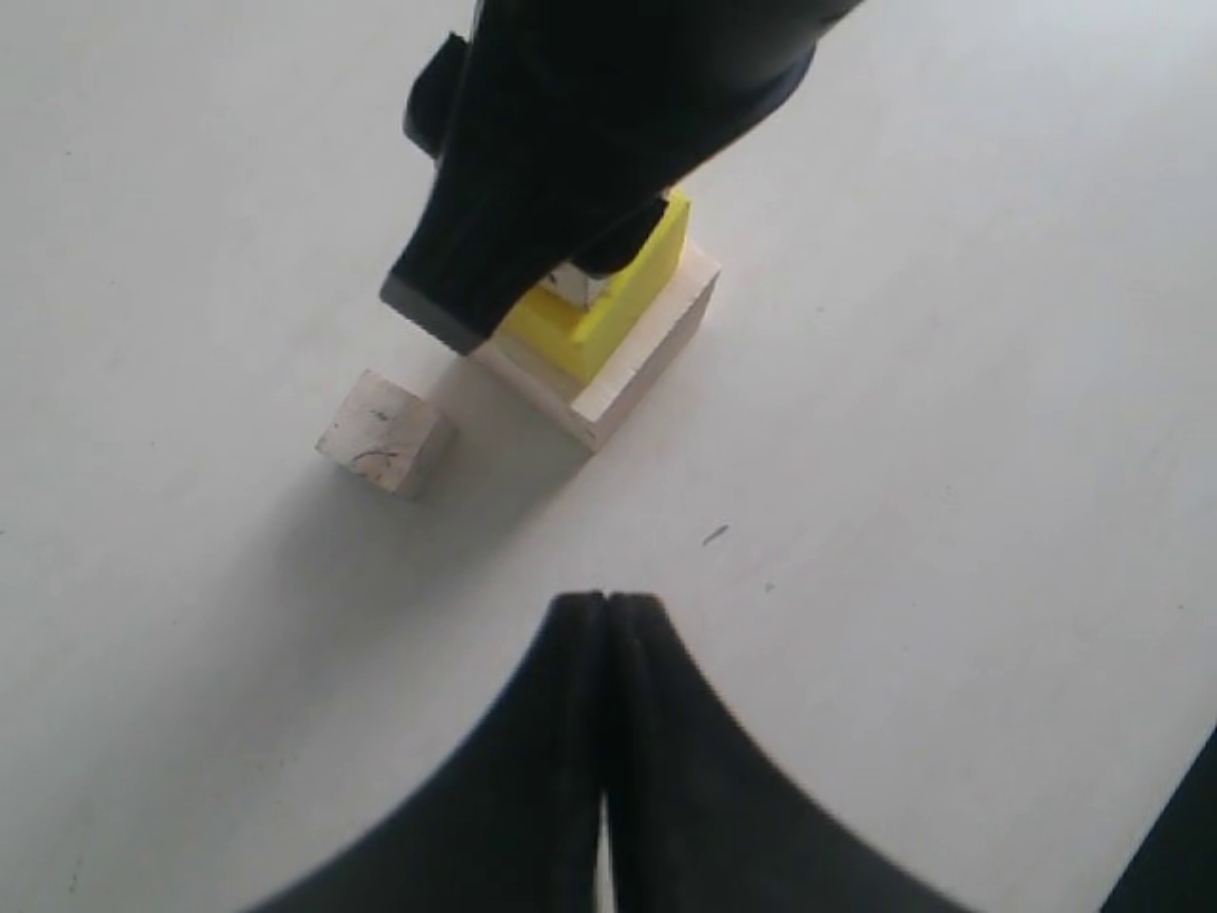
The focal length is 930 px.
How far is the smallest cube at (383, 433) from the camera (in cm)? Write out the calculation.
True size ≈ 4.5 cm
Edges: (341, 407), (434, 464)
Size in pixels = sqrt((434 - 341)^2 + (464 - 407)^2) = 109 px
Depth = focal length * true size / size in pixels = 930 * 4.5 / 109 = 38.4 cm
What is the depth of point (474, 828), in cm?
6.8
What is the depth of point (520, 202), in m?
0.153
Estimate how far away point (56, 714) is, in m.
0.404
